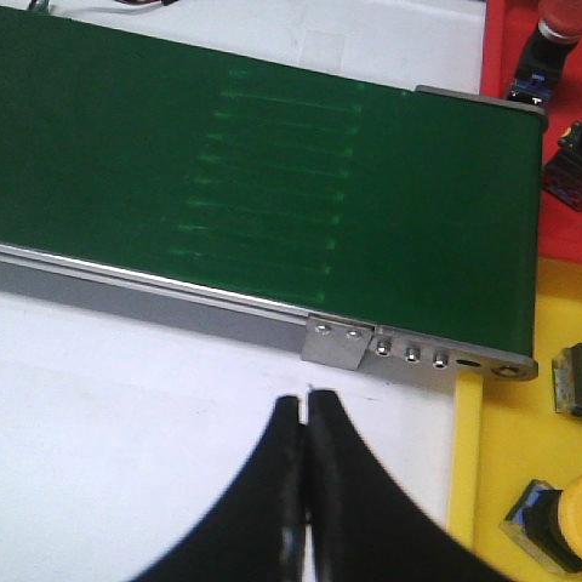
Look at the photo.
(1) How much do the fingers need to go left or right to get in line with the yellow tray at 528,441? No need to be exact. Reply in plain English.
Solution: For the yellow tray at 528,441: 123 millimetres right.
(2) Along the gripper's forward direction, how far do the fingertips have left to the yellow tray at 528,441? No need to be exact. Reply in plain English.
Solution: 187 millimetres along the approach axis.
